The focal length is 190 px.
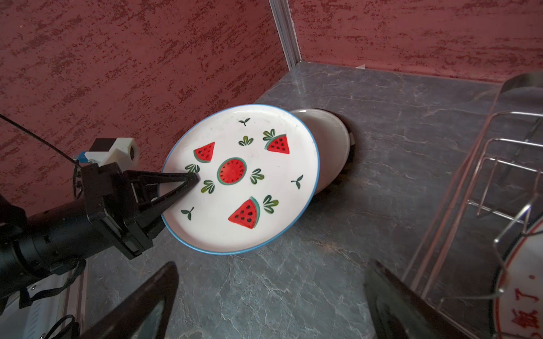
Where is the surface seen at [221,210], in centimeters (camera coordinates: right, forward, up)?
(-5.5, 22.5, -5.1)

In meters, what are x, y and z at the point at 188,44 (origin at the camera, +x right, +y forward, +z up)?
(-0.186, 0.446, 0.265)

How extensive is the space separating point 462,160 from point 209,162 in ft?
1.099

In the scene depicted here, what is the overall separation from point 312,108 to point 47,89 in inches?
19.15

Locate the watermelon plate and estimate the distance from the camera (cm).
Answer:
[238, 176], 24.7 cm

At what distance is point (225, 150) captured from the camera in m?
0.274

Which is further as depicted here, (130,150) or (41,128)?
(41,128)

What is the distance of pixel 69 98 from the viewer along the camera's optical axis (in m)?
0.364

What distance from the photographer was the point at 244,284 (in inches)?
10.19

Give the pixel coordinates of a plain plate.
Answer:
[331,147]

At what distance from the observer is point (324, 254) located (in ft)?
0.799

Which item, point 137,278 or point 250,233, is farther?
point 137,278

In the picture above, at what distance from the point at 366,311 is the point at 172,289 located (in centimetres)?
20.1

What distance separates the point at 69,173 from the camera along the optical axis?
0.408 m

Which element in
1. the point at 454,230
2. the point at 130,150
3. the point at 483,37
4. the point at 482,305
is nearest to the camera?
the point at 482,305

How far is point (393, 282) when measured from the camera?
76mm

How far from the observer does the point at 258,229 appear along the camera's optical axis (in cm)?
20.5

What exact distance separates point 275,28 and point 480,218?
595 millimetres

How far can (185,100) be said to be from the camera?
49.0 centimetres
